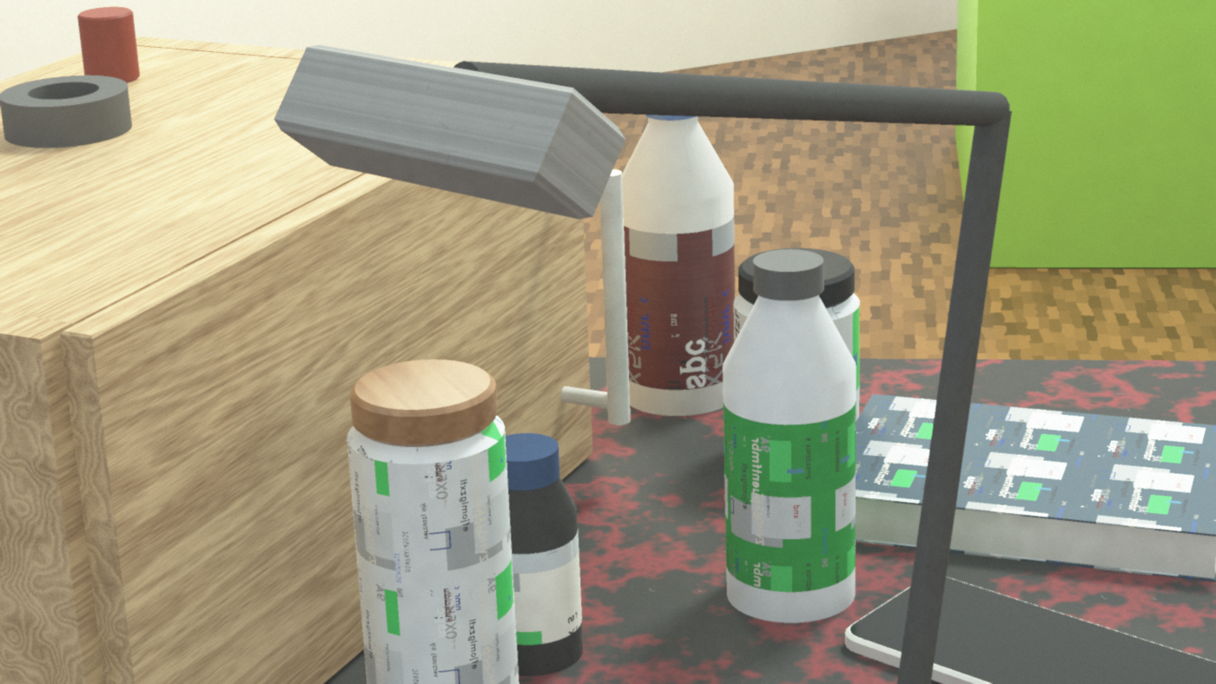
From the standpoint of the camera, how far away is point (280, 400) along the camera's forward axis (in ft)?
2.949

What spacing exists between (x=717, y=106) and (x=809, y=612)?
0.399 m

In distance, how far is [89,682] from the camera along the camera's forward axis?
832 mm

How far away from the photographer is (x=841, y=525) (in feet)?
3.251

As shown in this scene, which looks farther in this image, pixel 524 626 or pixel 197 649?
pixel 524 626

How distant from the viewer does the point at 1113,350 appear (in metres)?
3.054

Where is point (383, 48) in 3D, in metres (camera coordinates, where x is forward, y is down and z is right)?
(4.322, -0.559, -0.427)

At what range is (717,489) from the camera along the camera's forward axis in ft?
3.718

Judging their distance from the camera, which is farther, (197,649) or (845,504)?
(845,504)

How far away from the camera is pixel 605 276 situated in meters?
1.094

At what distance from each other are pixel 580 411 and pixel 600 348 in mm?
1975

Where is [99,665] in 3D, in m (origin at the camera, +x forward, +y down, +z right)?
(0.836, 0.119, -0.187)

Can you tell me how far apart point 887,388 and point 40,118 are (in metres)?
0.487

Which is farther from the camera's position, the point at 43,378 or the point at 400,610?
the point at 400,610

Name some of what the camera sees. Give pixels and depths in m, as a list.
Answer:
- bottle (677,268): 1.194 m
- cylinder (109,42): 1.115 m

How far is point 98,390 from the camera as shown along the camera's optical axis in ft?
2.598

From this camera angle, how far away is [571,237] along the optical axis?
44.05 inches

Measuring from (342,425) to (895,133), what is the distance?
3.245 m
